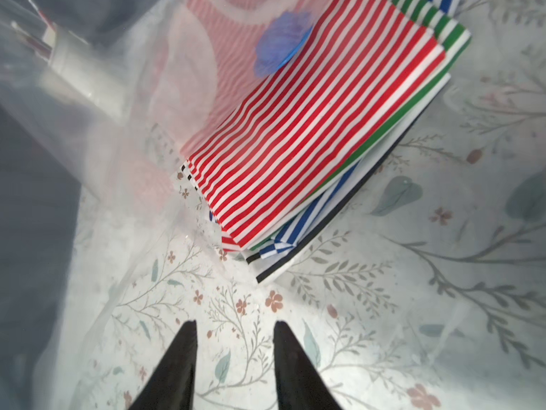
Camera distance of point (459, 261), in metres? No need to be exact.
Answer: 0.16
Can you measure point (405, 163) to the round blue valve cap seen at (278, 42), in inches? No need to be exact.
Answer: 5
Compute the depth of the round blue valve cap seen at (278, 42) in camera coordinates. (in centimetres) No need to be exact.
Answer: 20
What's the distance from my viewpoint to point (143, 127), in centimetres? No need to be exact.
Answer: 34
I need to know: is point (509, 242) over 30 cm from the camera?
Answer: No.
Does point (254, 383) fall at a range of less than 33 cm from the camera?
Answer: Yes.
